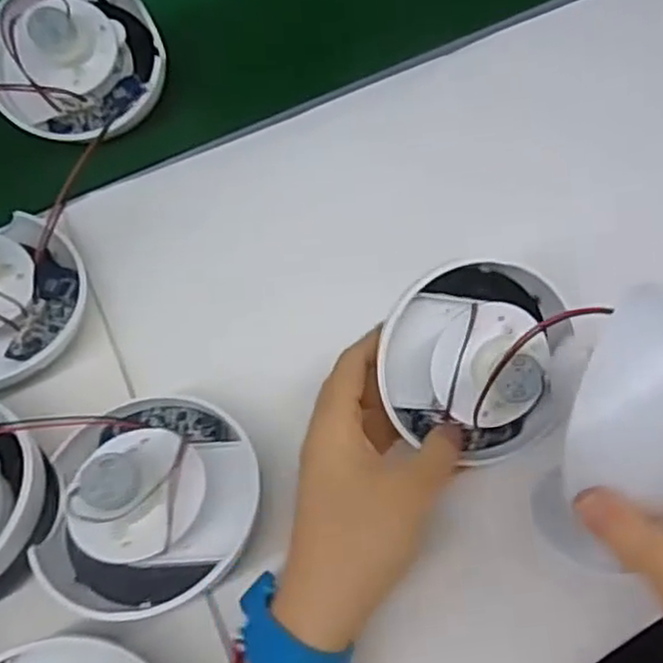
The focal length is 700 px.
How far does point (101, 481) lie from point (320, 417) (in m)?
0.099

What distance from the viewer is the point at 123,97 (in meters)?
0.467

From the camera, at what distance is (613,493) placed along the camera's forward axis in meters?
0.265

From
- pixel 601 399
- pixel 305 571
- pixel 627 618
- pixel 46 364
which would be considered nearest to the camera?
pixel 601 399

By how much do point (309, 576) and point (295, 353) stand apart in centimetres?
21.7

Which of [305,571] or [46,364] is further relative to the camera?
[46,364]

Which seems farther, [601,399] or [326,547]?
[326,547]

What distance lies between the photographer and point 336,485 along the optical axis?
12.87 inches

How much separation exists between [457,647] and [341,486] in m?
0.121

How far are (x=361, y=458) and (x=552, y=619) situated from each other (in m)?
0.148

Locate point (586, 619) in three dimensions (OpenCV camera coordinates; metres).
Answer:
(0.140, 0.157, 0.366)

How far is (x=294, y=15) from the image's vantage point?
813 mm

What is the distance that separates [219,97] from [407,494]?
23.77 inches

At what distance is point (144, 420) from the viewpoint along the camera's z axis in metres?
0.399

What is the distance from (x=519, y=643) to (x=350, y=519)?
131 millimetres

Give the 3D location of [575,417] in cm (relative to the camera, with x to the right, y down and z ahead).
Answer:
(9.8, 3.5, 26.7)

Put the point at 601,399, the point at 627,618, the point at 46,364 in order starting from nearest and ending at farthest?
the point at 601,399 → the point at 627,618 → the point at 46,364

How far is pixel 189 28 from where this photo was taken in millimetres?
771

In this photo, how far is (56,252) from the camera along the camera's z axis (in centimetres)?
45.1

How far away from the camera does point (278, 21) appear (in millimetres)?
810

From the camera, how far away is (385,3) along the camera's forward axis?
2.692 ft

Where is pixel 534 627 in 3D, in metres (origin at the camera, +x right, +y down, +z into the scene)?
(0.111, 0.160, 0.370)
